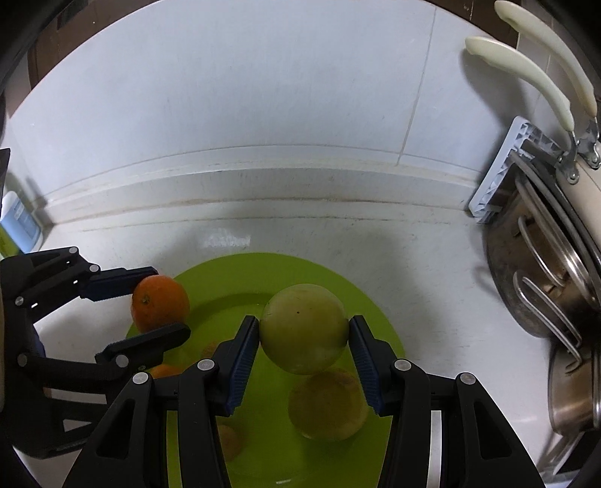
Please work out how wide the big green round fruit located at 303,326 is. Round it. 0.04 m
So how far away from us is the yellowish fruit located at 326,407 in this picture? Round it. 0.10 m
